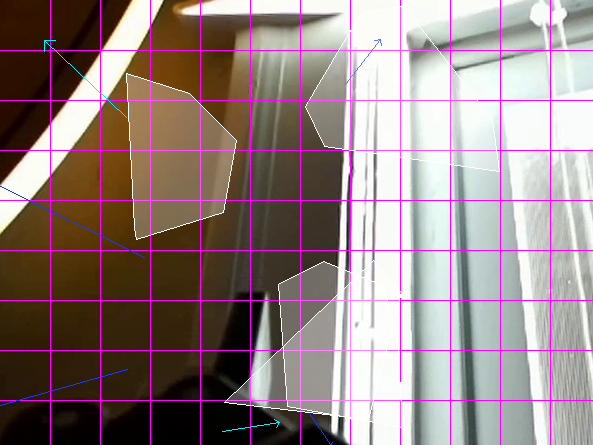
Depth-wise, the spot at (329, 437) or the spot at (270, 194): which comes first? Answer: the spot at (329, 437)
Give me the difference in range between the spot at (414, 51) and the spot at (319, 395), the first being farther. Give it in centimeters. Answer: 14.5 centimeters
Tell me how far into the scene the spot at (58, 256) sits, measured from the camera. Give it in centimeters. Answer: 46.7 centimeters
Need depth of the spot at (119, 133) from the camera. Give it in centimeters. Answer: 50.0 centimeters
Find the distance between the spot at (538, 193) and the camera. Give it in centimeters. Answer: 41.7 centimeters
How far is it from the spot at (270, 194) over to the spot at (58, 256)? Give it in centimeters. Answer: 14.4 centimeters
